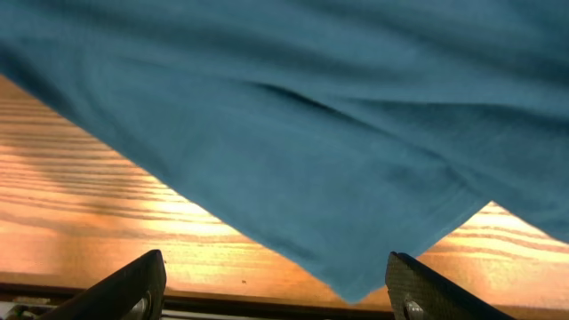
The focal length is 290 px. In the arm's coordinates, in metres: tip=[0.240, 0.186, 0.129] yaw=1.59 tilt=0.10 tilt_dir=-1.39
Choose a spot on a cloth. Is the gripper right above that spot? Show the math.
Cloth: pixel (340, 119)
Going straight down, the gripper lands at: (300, 125)
Error right in the image ~ 0.030 m
Error up in the image ~ 0.006 m
Image right, in the arm's axes = (cos(yaw), sin(yaw)) = (cos(1.59), sin(1.59)) = (-0.019, 1.000)
Image up, in the arm's axes = (-sin(yaw), cos(yaw)) = (-1.000, -0.019)
Move = error right * image right + error up * image up = 0.030 * (-0.019, 1.000) + 0.006 * (-1.000, -0.019) = (-0.007, 0.030) m
Target = tip + move = (0.240, 0.186) + (-0.007, 0.030) = (0.233, 0.216) m
Distance to move = sqrt((-0.007)**2 + 0.030**2) = 0.031 m
Lined up (within 0.02 m)? 0.031 >= 0.02, so no
